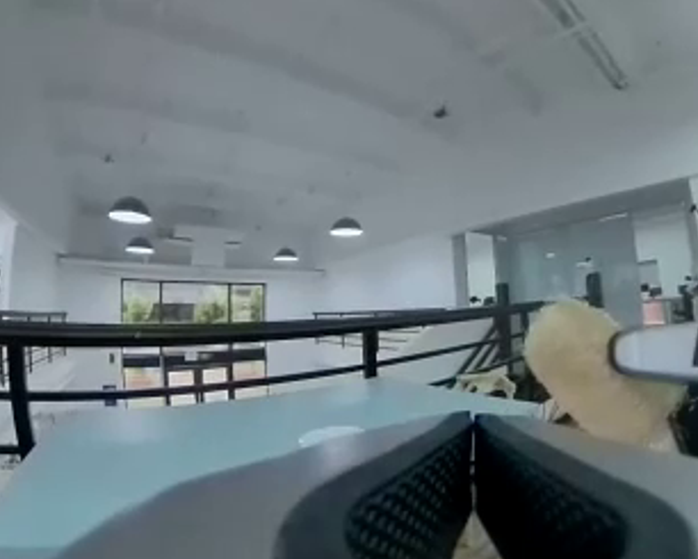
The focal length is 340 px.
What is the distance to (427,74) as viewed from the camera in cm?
343.2

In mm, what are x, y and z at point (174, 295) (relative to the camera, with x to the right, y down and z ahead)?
(-3164, 316, 6440)

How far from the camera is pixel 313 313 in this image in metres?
6.714

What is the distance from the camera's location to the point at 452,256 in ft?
16.945

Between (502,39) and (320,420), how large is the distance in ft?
11.673

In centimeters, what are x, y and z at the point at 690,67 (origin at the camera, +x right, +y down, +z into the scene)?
(331.5, -220.4, 199.2)

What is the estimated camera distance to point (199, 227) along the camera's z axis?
6.411 m

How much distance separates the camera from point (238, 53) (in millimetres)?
3292

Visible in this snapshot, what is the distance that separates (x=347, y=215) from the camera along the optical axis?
279.84 inches

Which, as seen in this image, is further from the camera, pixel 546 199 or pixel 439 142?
pixel 439 142

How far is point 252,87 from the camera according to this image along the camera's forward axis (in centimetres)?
387.8

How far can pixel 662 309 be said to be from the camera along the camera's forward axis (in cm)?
360.5

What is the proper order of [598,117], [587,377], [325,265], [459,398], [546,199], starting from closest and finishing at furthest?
1. [587,377]
2. [459,398]
3. [598,117]
4. [546,199]
5. [325,265]

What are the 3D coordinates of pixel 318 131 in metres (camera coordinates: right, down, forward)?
(-0.509, -2.069, 4.800)

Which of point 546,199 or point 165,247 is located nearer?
point 546,199

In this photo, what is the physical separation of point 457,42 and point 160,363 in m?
7.959

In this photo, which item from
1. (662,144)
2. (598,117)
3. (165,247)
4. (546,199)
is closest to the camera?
(662,144)

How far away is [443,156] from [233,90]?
3110mm

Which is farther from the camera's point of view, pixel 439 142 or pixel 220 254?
pixel 220 254

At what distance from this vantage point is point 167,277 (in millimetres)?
6346

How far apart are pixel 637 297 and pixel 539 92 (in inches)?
132.21

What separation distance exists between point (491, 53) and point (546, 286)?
12.920ft

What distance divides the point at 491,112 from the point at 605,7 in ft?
7.345
